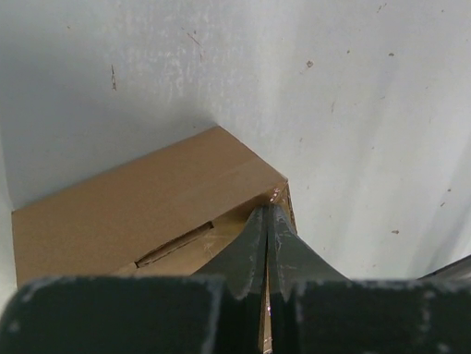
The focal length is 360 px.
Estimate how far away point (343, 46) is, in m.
0.213
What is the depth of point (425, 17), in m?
0.239
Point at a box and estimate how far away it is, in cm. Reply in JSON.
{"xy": [161, 213], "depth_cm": 14.1}
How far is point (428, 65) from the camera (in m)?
0.263
